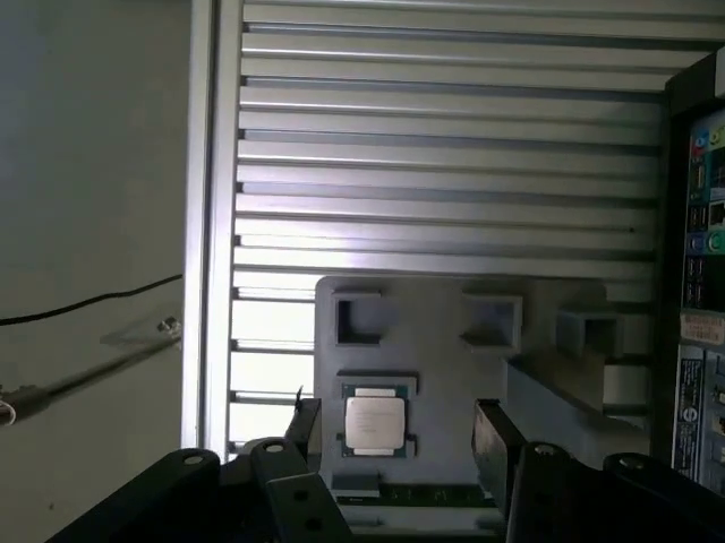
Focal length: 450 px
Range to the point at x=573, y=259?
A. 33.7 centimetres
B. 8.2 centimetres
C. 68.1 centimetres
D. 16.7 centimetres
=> A.
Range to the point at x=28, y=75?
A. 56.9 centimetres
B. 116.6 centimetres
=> B.
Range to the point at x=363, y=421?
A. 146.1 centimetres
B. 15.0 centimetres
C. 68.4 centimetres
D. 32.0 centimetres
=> D.
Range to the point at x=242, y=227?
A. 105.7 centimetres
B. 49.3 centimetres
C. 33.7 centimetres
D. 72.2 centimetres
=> C.
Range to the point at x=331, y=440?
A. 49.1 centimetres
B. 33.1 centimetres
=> B.
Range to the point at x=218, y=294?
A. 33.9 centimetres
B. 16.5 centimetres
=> A.
